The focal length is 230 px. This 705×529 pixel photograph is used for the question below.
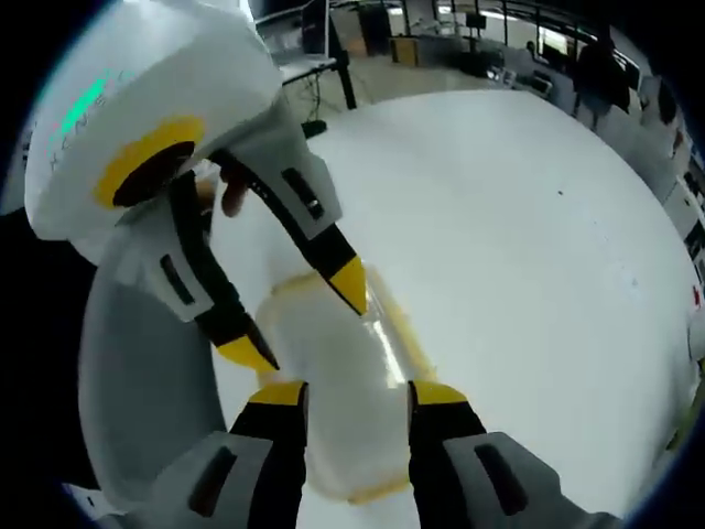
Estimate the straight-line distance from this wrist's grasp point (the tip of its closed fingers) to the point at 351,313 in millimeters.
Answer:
117

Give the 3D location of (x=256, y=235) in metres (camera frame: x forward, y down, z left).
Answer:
(0.333, -0.056, 0.154)

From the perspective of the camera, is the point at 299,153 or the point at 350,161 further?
the point at 350,161

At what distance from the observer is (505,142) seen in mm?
356

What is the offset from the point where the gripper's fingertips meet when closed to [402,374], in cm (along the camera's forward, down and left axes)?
(7.5, 4.2, -3.2)

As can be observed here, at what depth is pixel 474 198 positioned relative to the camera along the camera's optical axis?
0.956 ft

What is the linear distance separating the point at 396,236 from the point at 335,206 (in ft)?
0.613

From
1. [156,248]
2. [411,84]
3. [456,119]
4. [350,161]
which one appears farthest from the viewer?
[411,84]

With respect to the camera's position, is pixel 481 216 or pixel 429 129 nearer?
pixel 481 216

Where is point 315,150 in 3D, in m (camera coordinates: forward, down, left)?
(0.430, -0.250, 0.084)

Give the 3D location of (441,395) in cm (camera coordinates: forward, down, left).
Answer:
(8.2, 5.1, -3.5)

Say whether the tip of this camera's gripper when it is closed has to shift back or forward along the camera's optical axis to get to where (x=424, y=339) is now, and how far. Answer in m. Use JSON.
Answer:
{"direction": "forward", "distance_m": 0.087}

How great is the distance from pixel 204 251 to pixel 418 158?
0.368 metres

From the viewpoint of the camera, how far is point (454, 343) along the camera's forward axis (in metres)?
0.207

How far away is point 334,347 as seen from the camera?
22.8 centimetres

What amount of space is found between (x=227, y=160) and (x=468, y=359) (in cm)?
23.8

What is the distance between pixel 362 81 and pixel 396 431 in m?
3.051

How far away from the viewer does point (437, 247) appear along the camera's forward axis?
263mm

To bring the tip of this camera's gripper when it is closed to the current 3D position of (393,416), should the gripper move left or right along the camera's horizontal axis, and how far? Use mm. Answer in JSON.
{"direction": "right", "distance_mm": 23}

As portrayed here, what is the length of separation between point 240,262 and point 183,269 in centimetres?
24.5

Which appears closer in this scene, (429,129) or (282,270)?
(282,270)

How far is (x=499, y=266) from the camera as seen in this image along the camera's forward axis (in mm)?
235

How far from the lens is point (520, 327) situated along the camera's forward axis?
196mm

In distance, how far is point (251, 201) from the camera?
0.384 metres

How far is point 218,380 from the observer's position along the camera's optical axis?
0.748ft

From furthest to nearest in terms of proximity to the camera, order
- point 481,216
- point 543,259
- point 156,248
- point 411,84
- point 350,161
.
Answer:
point 411,84 → point 350,161 → point 481,216 → point 543,259 → point 156,248

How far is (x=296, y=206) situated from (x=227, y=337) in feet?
0.252
